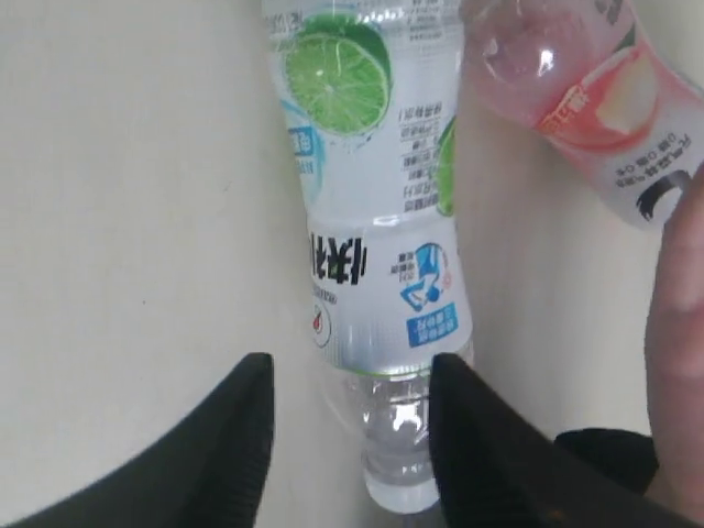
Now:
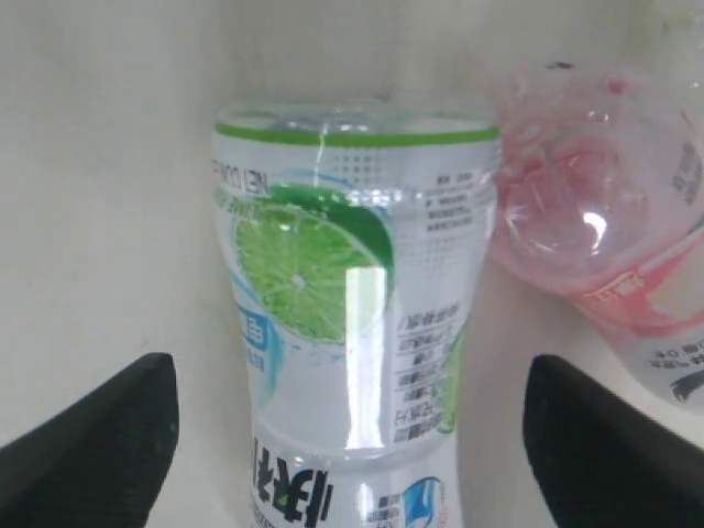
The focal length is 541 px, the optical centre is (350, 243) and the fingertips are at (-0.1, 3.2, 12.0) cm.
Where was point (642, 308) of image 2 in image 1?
[596, 126]
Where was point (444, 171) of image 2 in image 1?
out of view
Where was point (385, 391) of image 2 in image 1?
[395, 170]
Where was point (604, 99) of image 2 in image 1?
out of view
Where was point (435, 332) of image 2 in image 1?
[425, 125]
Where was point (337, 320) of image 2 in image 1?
[357, 115]
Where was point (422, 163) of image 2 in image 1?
out of view
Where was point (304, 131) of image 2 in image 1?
out of view
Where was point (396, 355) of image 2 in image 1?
[400, 141]
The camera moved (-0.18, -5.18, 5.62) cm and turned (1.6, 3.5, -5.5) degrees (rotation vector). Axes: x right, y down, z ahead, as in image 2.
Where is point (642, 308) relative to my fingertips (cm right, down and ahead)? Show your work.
Same point in image 1: (596, 126)
Lens distortion: small
Without the rotation = (596, 126) rotated by (-1.6, -3.5, 5.5) degrees = (565, 166)
Shift in y = 166 - 308 = -142 px
Pixels from centre = 166 - 243 = -77 px
Depth = (focal length * move down - pixels from centre * move ahead) / shift = (541 * (-5.18) - (-77) * 5.62) / (-142) = (-2802.38 - (-432.74)) / (-142) = -2369.64 / (-142) = 16.7 cm
Right of the camera = (x - centre x) * depth / focal length = (642 - 350) * 16.7 / 541 = 9.0 cm
Down from the camera = (y - centre y) * depth / focal length = (308 - 243) * 16.7 / 541 = 2.0 cm
Offset = (right, down, depth) - fingertips = (9.0, 2.0, 16.7) - (-0.1, 3.2, 12.0) = (9.1, -1.2, 4.7) cm
Between the fingers? no
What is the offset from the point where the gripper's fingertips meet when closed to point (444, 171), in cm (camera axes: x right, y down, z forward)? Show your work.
Same point in image 1: out of view, so can't triangulate
Depth ≈ 11.1 cm
Right of the camera = (x - centre x) * depth / focal length = (444 - 350) * 11.1 / 541 = 1.9 cm
Down from the camera = (y - centre y) * depth / focal length = (171 - 243) * 11.1 / 541 = -1.5 cm
Offset = (right, down, depth) - fingertips = (1.9, -1.5, 11.1) - (-0.1, 3.2, 12.0) = (2.0, -4.7, -0.9) cm
Between the fingers? no
